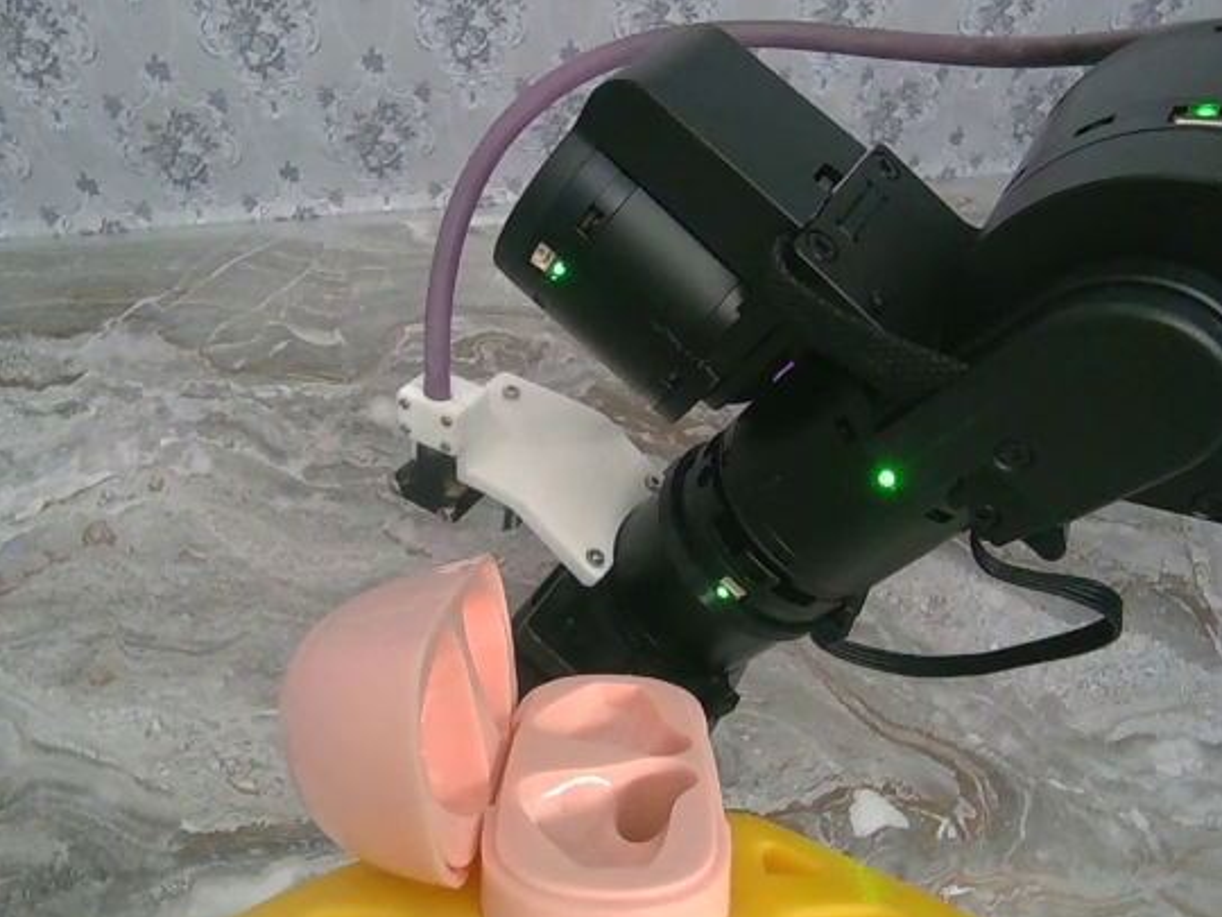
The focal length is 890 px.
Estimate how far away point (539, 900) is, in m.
0.07
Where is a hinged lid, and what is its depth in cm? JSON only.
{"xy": [399, 712], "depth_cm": 6.9}
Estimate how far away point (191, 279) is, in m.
0.50
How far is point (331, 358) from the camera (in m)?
0.47
